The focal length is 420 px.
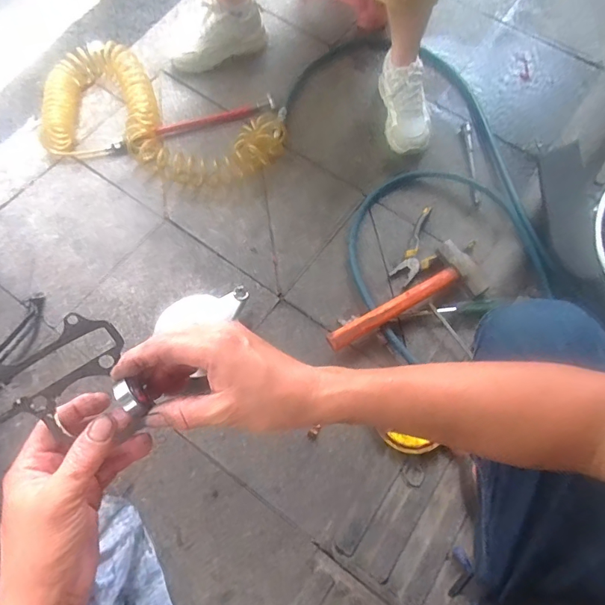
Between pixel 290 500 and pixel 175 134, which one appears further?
pixel 175 134

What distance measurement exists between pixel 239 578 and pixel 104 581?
7.33 inches

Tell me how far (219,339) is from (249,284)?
513mm

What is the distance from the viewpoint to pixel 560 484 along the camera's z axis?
367 mm

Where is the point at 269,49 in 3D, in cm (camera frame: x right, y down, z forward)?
(-7.9, -60.4, 101.2)

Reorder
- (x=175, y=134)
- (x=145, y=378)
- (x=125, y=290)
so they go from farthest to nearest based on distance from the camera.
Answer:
(x=175, y=134) → (x=125, y=290) → (x=145, y=378)

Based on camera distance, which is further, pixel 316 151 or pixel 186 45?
pixel 186 45

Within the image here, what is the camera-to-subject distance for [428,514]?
65.6cm

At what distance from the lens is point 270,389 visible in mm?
297

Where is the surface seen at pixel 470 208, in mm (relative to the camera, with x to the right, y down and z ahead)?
(350, -195, 881)

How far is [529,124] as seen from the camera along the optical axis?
2.992ft

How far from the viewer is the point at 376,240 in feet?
2.829

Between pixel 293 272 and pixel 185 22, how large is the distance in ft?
2.355

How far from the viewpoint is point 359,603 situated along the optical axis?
610mm

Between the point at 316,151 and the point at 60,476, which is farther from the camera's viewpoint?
the point at 316,151

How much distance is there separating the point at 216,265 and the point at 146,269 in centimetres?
13.2

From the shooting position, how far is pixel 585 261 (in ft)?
2.353

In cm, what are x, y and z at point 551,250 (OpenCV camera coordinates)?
(45.7, -9.5, 77.8)

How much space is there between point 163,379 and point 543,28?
1.164 m

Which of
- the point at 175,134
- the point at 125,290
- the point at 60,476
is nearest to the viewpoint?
the point at 60,476

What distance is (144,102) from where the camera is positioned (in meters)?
0.930

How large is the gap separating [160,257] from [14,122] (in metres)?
0.520

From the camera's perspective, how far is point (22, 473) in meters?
0.298
